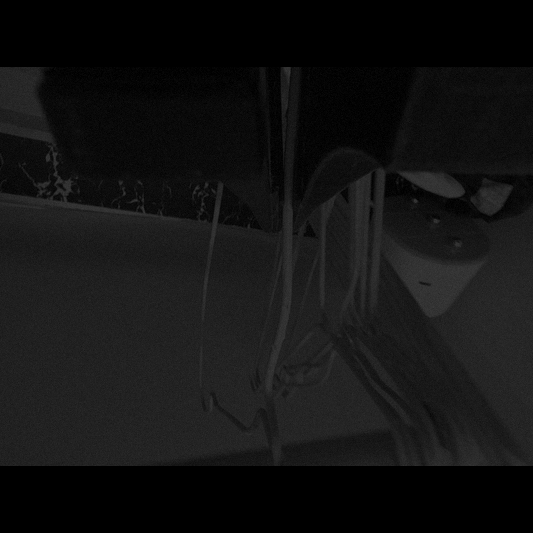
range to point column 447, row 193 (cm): 57
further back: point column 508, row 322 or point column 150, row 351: point column 508, row 322
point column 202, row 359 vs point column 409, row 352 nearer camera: point column 409, row 352
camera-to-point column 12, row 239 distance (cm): 54
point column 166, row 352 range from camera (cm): 49
